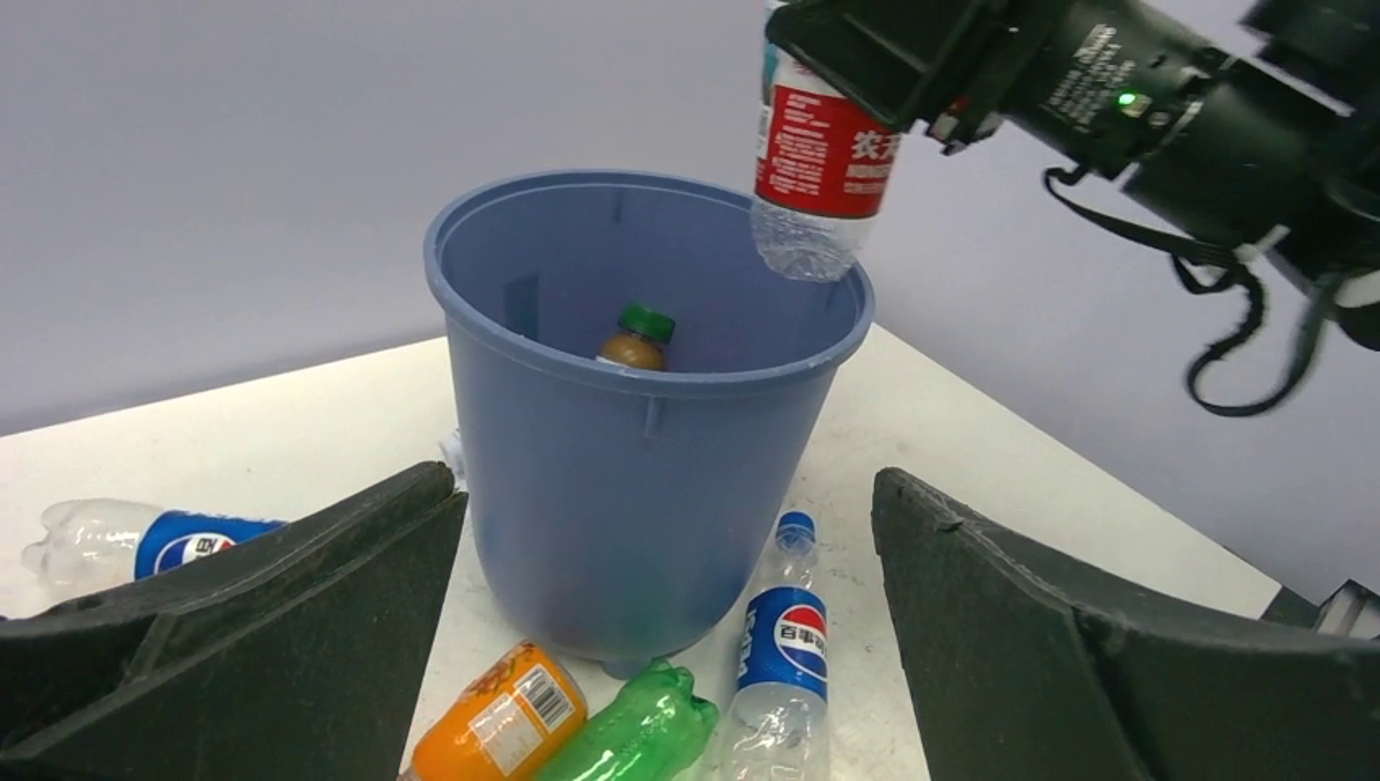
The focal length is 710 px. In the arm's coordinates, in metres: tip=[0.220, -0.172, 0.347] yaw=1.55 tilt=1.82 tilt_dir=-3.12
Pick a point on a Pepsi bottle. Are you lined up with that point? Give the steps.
Pepsi bottle: pixel (773, 739)
Going straight down, the gripper lands: below the image
Offset right in the image ≈ 0.107 m
Offset up in the image ≈ 0.110 m
Image right, in the arm's axes = (cos(yaw), sin(yaw)) = (cos(1.55), sin(1.55)) = (0.021, 1.000)
Image up, in the arm's axes = (-sin(yaw), cos(yaw)) = (-1.000, 0.021)
Move = offset right · image right + offset up · image up = 0.107 · (0.021, 1.000) + 0.110 · (-1.000, 0.021) = (-0.108, 0.109) m
Target = tip + move = (0.220, -0.172) + (-0.108, 0.109) = (0.112, -0.063) m
Distance to move = √((-0.108)² + 0.109²) = 0.153 m
Lined up (within 0.02 m)? 0.153 ≥ 0.02, so no
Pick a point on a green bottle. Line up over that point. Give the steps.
Green bottle: pixel (640, 741)
Going straight down, the gripper lands: below the image
Offset right in the image ≈ 0.026 m
Offset up in the image ≈ 0.096 m
Image right, in the arm's axes = (cos(yaw), sin(yaw)) = (cos(1.55), sin(1.55)) = (0.021, 1.000)
Image up, in the arm's axes = (-sin(yaw), cos(yaw)) = (-1.000, 0.021)
Move = offset right · image right + offset up · image up = 0.026 · (0.021, 1.000) + 0.096 · (-1.000, 0.021) = (-0.095, 0.028) m
Target = tip + move = (0.220, -0.172) + (-0.095, 0.028) = (0.125, -0.144) m
Distance to move = √((-0.095)² + 0.028²) = 0.099 m
Lined up to begin with (within 0.02 m)? 0.099 ≥ 0.02, so no
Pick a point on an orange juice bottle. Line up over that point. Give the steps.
Orange juice bottle: pixel (519, 711)
Going straight down, the gripper lands: below the image
Offset right in the image ≈ -0.042 m
Offset up in the image ≈ 0.101 m
Image right, in the arm's axes = (cos(yaw), sin(yaw)) = (cos(1.55), sin(1.55)) = (0.021, 1.000)
Image up, in the arm's axes = (-sin(yaw), cos(yaw)) = (-1.000, 0.021)
Move = offset right · image right + offset up · image up = -0.042 · (0.021, 1.000) + 0.101 · (-1.000, 0.021) = (-0.102, -0.040) m
Target = tip + move = (0.220, -0.172) + (-0.102, -0.040) = (0.118, -0.212) m
Distance to move = √((-0.102)² + (-0.040)²) = 0.110 m
Lined up to begin with (within 0.02 m)? 0.110 ≥ 0.02, so no
